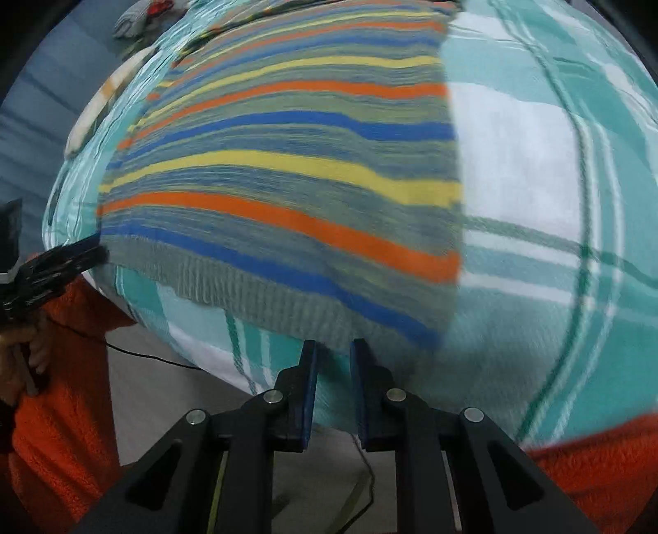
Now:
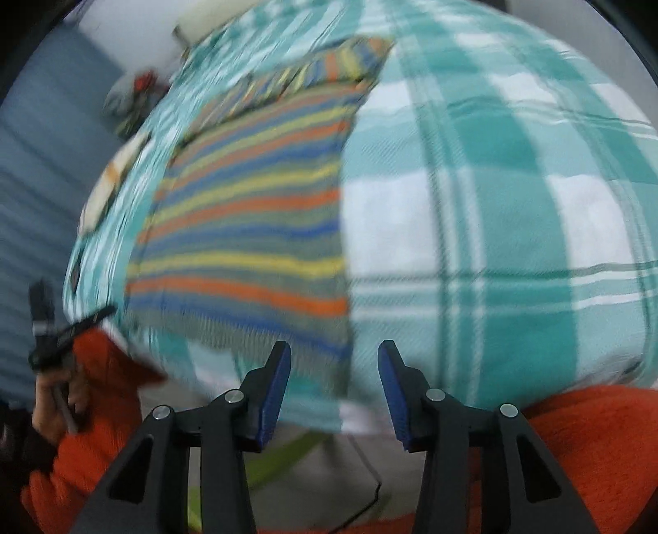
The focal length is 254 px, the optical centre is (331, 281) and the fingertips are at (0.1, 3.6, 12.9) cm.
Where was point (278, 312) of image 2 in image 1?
[330, 258]
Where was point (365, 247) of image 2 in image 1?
[494, 177]
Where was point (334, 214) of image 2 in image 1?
[444, 115]
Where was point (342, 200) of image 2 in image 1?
[453, 101]
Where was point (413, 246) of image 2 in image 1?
[557, 196]
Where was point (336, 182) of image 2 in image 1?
[441, 77]
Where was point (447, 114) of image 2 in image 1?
[556, 65]
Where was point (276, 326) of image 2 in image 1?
[323, 281]
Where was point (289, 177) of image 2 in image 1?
[358, 60]
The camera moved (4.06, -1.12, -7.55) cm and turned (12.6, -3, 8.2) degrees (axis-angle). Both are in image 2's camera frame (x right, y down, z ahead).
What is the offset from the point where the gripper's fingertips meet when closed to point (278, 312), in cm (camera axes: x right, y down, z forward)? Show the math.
In image 1: (330, 258)
Lens distortion: small
With the camera's turn undone = (330, 258) rotated by (-12.6, 3, -8.2) degrees = (344, 313)
Shift in x = 344 - 278 = 66 px
Pixels from centre = 344 - 331 = 13 px
Depth = (focal length * move right - pixels from centre * move ahead) / shift = (254 * 4.06 - 13 * (-7.55)) / 66 = (1031.24 - (-98.15)) / 66 = 1129.39 / 66 = 17.1 cm
Right of the camera = (x - centre x) * depth / focal length = (278 - 331) * 17.1 / 254 = -3.6 cm
Down from the camera = (y - centre y) * depth / focal length = (312 - 281) * 17.1 / 254 = 2.1 cm
From the fingertips = (right, down, depth) - fingertips = (-3.6, 2.1, 17.1) - (0.1, 3.6, 12.9) = (-3.7, -1.5, 4.2) cm
Between the fingers? no
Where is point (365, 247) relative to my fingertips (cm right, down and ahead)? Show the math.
In image 1: (494, 177)
Lens distortion: too large to triangulate
Depth ~ 15.3 cm
Right of the camera = (x - centre x) * depth / focal length = (365 - 331) * 15.3 / 254 = 2.0 cm
Down from the camera = (y - centre y) * depth / focal length = (247 - 281) * 15.3 / 254 = -2.0 cm
From the fingertips = (right, down, depth) - fingertips = (2.0, -2.0, 15.3) - (0.1, 3.6, 12.9) = (1.9, -5.6, 2.4) cm
Between the fingers? no
